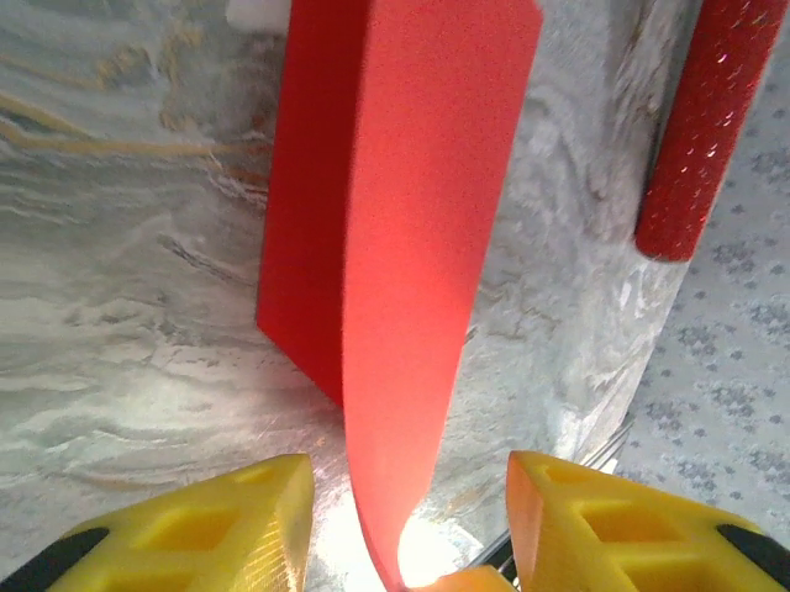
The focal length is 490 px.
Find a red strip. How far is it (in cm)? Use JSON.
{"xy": [736, 31], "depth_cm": 25.0}
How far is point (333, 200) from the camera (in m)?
0.10
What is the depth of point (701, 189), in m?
0.30
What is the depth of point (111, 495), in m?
0.11
